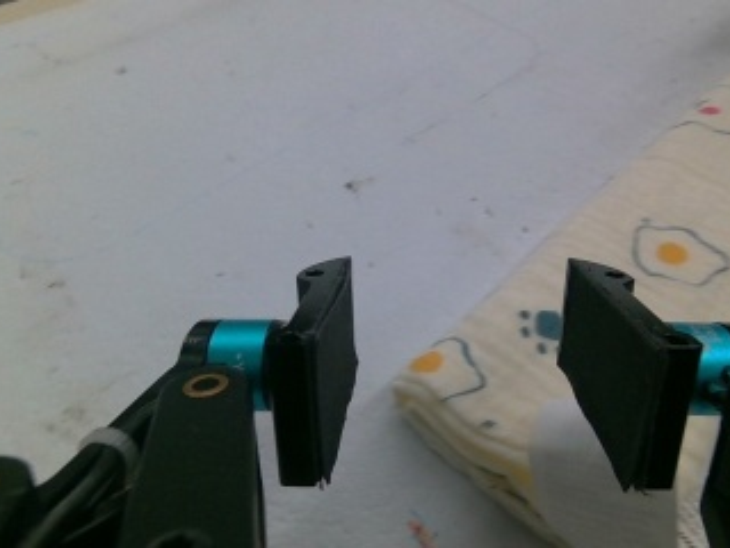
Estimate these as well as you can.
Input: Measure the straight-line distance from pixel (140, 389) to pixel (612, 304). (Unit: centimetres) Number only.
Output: 14
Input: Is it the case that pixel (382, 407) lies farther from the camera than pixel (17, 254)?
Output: No.
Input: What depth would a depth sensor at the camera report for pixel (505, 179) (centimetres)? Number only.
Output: 21
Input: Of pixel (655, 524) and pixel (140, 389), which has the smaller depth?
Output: pixel (655, 524)
